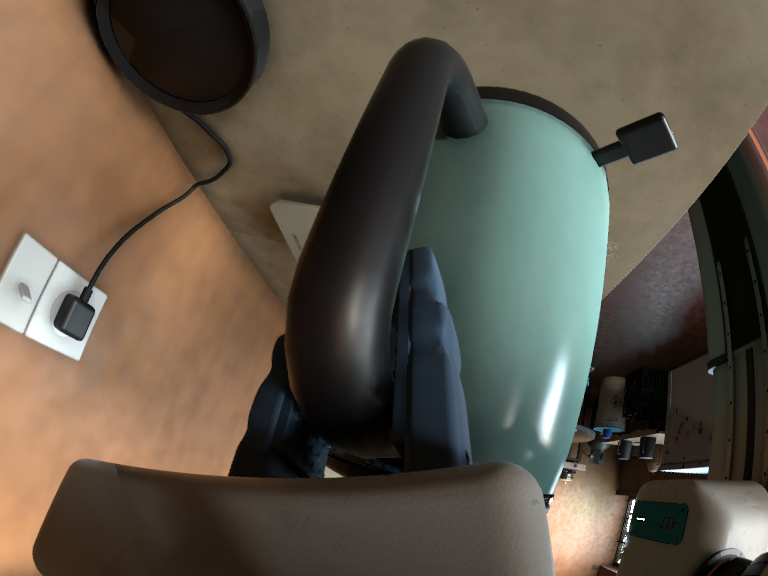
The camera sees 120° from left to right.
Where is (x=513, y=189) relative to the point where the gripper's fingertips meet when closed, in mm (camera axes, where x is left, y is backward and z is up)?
(-47, -11, 38)

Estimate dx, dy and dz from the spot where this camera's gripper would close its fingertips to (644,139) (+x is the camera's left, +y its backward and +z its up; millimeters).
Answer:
(-125, -9, 72)

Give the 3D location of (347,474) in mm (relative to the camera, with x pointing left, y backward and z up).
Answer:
(13, -117, -65)

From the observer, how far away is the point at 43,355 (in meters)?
0.259

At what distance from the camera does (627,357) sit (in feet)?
8.378

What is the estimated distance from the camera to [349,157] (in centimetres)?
8.7

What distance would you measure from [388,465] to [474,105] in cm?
15.1

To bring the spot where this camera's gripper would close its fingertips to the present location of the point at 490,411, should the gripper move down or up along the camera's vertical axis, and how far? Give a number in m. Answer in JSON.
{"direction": "down", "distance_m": 0.047}

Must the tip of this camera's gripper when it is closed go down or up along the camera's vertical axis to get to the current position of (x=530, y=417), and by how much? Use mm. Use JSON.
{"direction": "down", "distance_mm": 51}

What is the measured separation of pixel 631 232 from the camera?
30.5cm

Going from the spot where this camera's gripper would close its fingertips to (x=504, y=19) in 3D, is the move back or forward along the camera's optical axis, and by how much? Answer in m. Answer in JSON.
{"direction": "forward", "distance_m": 0.043}

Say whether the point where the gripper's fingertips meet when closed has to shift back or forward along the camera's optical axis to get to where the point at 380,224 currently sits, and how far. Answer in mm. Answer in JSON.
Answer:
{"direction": "back", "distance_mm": 58}

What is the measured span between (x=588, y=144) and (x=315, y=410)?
0.193 meters

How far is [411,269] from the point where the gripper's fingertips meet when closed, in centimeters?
1.9

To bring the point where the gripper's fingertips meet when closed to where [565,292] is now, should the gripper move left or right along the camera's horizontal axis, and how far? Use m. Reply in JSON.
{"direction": "right", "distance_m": 0.065}

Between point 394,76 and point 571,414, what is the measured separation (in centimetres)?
14.3

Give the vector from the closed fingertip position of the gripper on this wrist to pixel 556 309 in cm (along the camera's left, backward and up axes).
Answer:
(-5.9, 0.3, -1.3)

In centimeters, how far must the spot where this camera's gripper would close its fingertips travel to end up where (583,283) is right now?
7.9

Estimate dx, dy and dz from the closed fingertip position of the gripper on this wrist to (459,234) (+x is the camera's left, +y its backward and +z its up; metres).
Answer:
(-0.022, -0.008, 0.017)

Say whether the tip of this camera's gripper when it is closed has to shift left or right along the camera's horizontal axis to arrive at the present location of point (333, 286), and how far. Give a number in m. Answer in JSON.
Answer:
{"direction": "left", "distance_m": 0.019}
